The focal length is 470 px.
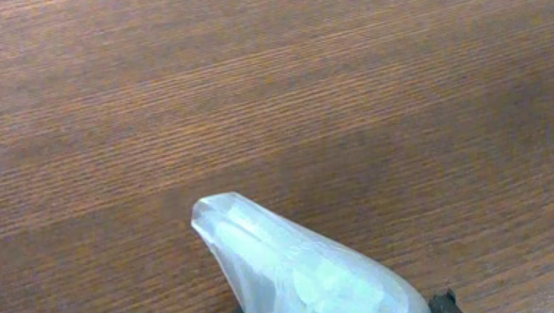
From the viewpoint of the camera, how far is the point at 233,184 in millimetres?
230

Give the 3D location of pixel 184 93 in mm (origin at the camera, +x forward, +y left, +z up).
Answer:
(252, 46, 32)

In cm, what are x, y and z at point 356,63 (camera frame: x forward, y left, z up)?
(25.5, -4.4, 5.1)

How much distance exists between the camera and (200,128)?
0.24 metres

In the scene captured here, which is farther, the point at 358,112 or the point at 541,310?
the point at 358,112

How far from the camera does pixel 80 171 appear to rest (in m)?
0.24

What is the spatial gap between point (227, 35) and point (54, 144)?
102 mm

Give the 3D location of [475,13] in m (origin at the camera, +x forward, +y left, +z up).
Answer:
(0.265, -0.118, 0.085)

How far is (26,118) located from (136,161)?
6.0 centimetres

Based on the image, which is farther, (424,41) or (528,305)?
(424,41)

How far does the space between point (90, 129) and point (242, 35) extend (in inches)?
3.60

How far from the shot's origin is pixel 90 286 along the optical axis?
21.5 cm

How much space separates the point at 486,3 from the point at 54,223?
0.26 m

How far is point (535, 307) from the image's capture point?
0.20 metres

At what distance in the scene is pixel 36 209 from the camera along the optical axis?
231 millimetres

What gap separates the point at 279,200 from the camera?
0.23 metres

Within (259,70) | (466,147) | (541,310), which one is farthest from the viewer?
(259,70)

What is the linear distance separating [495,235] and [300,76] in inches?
5.07

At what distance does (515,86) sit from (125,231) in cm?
21.4

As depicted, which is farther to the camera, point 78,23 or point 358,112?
point 78,23

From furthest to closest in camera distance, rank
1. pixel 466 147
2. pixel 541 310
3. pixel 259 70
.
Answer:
pixel 259 70 → pixel 466 147 → pixel 541 310

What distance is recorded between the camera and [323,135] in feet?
0.78

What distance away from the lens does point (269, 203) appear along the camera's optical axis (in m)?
0.23
